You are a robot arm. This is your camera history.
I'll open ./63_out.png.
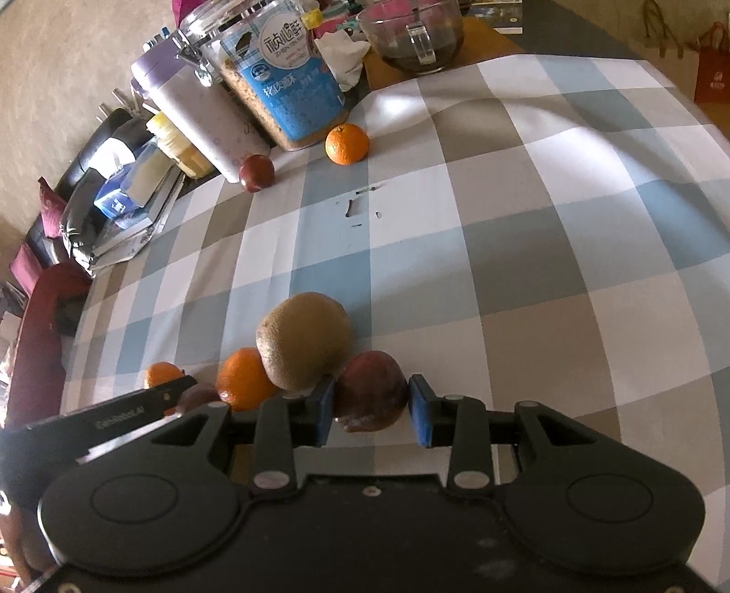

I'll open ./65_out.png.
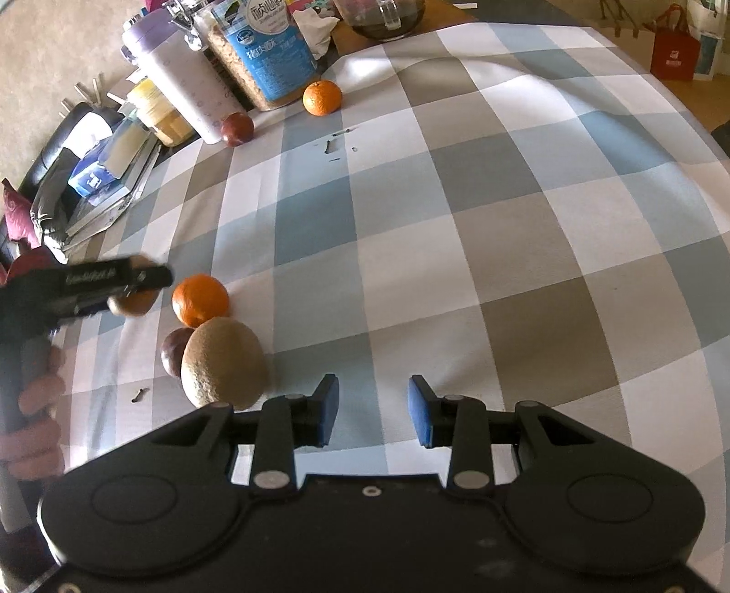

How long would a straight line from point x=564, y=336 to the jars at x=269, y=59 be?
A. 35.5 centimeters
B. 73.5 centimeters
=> A
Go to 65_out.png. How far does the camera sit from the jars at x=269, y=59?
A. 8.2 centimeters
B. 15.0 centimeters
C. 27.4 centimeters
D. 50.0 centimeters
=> C
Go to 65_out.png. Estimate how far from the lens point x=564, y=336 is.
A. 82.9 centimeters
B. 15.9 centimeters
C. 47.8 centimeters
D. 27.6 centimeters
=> B
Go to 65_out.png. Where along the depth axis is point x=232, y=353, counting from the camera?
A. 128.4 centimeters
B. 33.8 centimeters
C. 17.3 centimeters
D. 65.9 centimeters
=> C
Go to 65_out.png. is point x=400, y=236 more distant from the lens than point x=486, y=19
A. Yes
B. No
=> B
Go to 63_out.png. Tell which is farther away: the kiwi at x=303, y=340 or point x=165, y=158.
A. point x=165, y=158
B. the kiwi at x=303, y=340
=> A
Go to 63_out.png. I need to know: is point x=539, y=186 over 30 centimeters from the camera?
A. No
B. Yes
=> A
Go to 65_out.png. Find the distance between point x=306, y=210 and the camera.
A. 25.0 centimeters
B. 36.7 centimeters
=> A
